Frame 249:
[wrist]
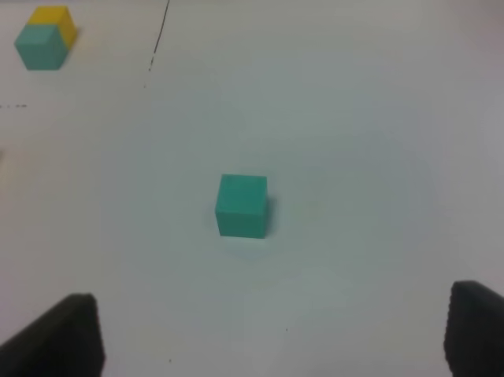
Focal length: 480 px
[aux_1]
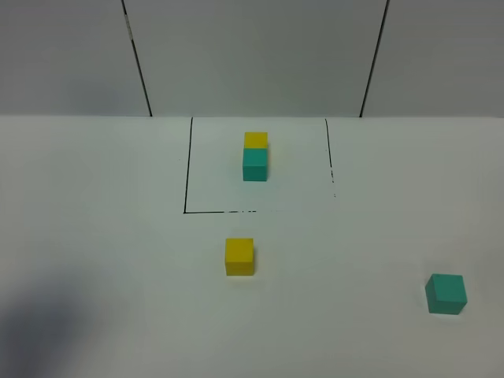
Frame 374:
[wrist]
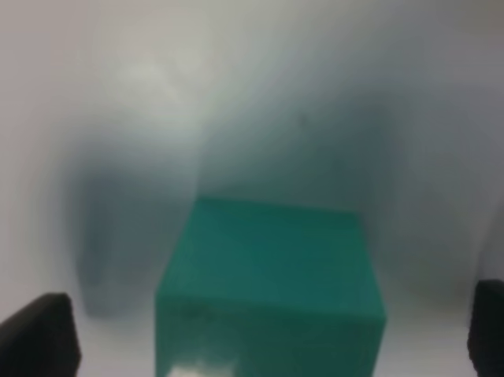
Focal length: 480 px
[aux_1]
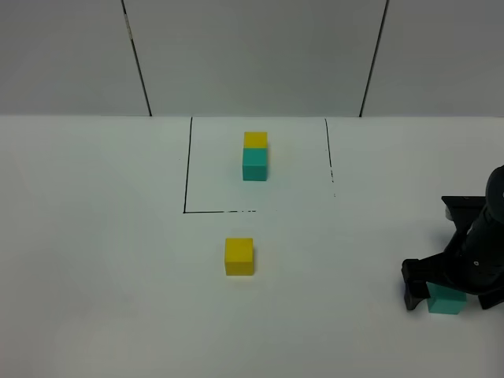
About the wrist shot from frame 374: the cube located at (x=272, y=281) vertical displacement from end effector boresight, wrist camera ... 1 inch up
